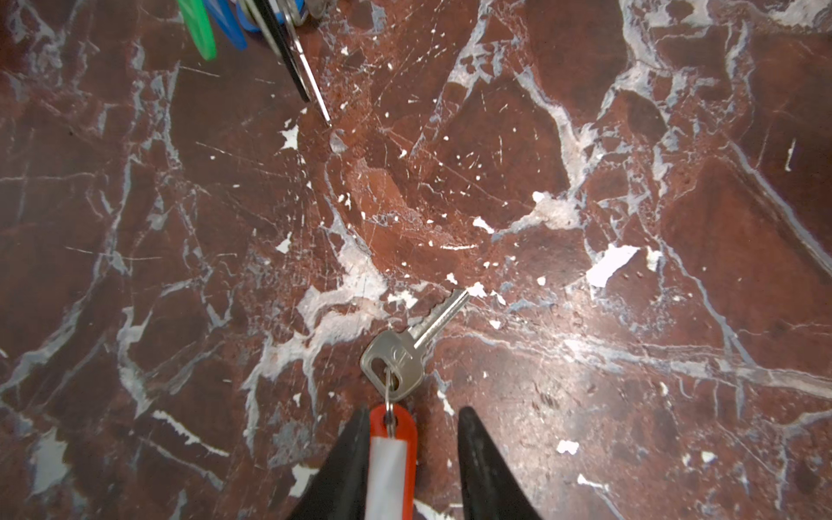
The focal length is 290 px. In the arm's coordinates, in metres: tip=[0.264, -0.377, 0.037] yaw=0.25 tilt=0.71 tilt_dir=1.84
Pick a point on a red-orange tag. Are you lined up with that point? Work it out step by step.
Red-orange tag: pixel (391, 450)
Spot straight below the gripper: (413, 408)
Gap right in the picture ≈ -0.009 m
Gap up in the picture ≈ -0.013 m
Picture right, in the arm's axes = (cos(yaw), sin(yaw)) = (cos(0.25), sin(0.25)) = (0.969, 0.247)
Picture up, in the arm's axes = (-sin(yaw), cos(yaw)) = (-0.247, 0.969)
Move = gap right * picture right + gap up * picture up = -0.009 * (0.969, 0.247) + (-0.013) * (-0.247, 0.969) = (-0.006, -0.015) m
Goal = tip + move = (0.264, -0.377) + (-0.006, -0.015) = (0.258, -0.392) m
Length of the move = sqrt((-0.006)^2 + (-0.015)^2) = 0.016 m
Lined up (within 0.02 m)? 0.016 < 0.02, so yes
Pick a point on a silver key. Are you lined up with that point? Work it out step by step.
Silver key: pixel (405, 351)
Spot straight below the gripper: (413, 408)
Gap right in the picture ≈ -0.003 m
Gap up in the picture ≈ 0.021 m
Picture right, in the arm's axes = (cos(yaw), sin(yaw)) = (cos(0.25), sin(0.25)) = (0.969, 0.247)
Picture up, in the arm's axes = (-sin(yaw), cos(yaw)) = (-0.247, 0.969)
Move = gap right * picture right + gap up * picture up = -0.003 * (0.969, 0.247) + 0.021 * (-0.247, 0.969) = (-0.008, 0.020) m
Goal = tip + move = (0.264, -0.377) + (-0.008, 0.020) = (0.256, -0.357) m
Length of the move = sqrt((-0.008)^2 + 0.020^2) = 0.022 m
Lined up (within 0.02 m)? 0.022 >= 0.02, so no
